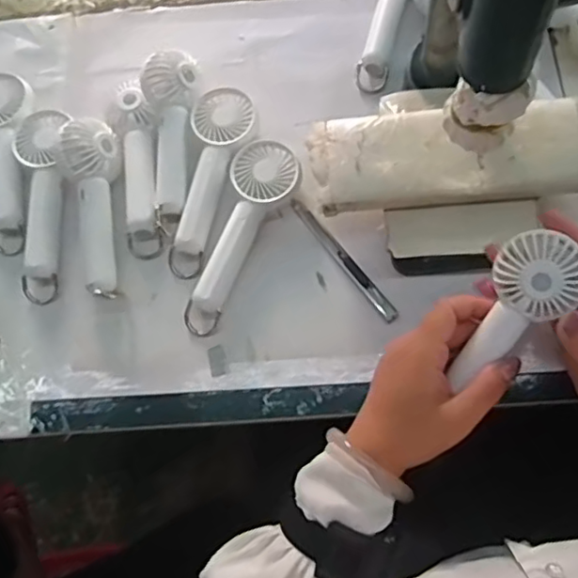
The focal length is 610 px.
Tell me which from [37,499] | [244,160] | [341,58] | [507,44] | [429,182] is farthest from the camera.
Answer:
[37,499]

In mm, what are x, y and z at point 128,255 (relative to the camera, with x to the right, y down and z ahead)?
(-133, -29, 513)

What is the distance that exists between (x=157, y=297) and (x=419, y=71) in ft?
0.95

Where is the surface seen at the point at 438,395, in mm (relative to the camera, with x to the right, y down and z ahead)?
(94, 66, 385)

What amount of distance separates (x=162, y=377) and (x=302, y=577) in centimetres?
18.0

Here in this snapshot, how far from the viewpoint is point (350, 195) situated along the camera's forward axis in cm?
45.8

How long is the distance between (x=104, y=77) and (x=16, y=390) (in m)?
0.29

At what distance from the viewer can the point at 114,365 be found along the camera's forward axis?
493mm

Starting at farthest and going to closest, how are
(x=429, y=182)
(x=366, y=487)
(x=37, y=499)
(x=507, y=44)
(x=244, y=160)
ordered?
(x=37, y=499) > (x=244, y=160) > (x=429, y=182) > (x=366, y=487) > (x=507, y=44)

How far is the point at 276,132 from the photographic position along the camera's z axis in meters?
0.55

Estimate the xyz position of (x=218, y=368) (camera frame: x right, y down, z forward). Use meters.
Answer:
(-0.054, 0.060, 0.481)

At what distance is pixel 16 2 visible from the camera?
62.4cm

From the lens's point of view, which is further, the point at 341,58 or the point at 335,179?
the point at 341,58

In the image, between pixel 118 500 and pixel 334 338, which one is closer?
pixel 334 338

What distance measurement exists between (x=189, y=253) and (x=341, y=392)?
0.17m

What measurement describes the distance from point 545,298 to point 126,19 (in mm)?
480

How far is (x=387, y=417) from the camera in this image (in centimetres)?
39.9

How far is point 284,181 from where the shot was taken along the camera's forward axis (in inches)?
19.43

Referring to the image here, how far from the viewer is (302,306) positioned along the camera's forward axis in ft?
1.61

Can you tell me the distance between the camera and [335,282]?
493 mm

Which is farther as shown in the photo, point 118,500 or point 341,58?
point 118,500

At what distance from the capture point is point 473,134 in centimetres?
39.1

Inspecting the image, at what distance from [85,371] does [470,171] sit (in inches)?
13.28
